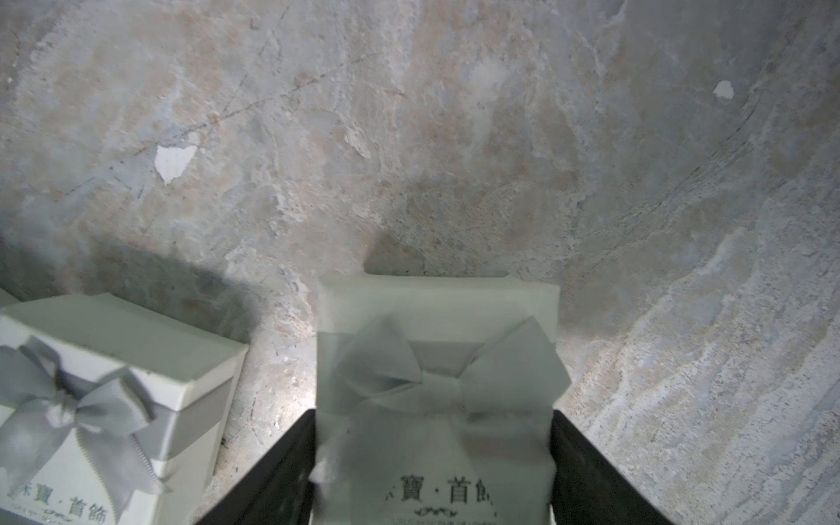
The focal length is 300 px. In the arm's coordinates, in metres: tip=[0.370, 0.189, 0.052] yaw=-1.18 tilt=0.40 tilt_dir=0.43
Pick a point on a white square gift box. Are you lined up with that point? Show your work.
White square gift box: at (118, 381)
Where the gripper would land: (430, 364)
Offset right in the image ≈ -0.109 m
Offset up in the image ≈ 0.009 m (measured parallel to the ground, though from here the point appears below the landing spot)
Image right, in the arm's axes = (cos(yaw), sin(yaw)) = (cos(-1.18), sin(-1.18)) = (0.381, -0.925)
Image up, in the arm's axes = (-sin(yaw), cos(yaw)) = (0.925, 0.381)
Move = offset right · image right + offset up · image up = -0.109 · (0.381, -0.925) + 0.009 · (0.925, 0.381) = (-0.033, 0.104) m
Target = tip + move = (0.370, 0.189) + (-0.033, 0.104) = (0.337, 0.293) m
Length of the move = √((-0.033)² + 0.104²) = 0.109 m
Lined up (within 0.02 m)? 0.109 ≥ 0.02, so no
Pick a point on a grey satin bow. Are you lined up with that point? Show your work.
Grey satin bow: at (106, 416)
Where the gripper would land: (430, 364)
Offset right in the image ≈ -0.114 m
Offset up in the image ≈ -0.003 m
Image right, in the arm's axes = (cos(yaw), sin(yaw)) = (cos(-1.18), sin(-1.18)) = (0.381, -0.925)
Image up, in the arm's axes = (-sin(yaw), cos(yaw)) = (0.925, 0.381)
Move = offset right · image right + offset up · image up = -0.114 · (0.381, -0.925) + (-0.003) · (0.925, 0.381) = (-0.046, 0.104) m
Target = tip + move = (0.370, 0.189) + (-0.046, 0.104) = (0.324, 0.293) m
Length of the move = √((-0.046)² + 0.104²) = 0.114 m
Lined up (within 0.02 m)? 0.114 ≥ 0.02, so no
